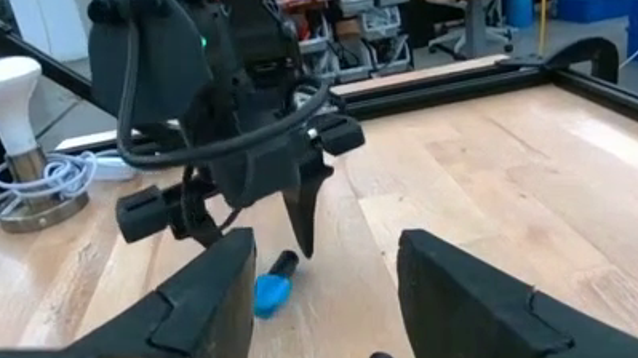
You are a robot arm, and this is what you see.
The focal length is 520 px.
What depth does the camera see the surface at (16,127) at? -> 52.1 cm.
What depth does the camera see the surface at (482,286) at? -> 7.9 cm.
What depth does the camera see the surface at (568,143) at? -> 53.4 cm.
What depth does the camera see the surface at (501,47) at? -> 347.5 cm.
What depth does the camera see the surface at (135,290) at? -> 40.7 cm.
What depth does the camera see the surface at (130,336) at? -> 6.1 cm.
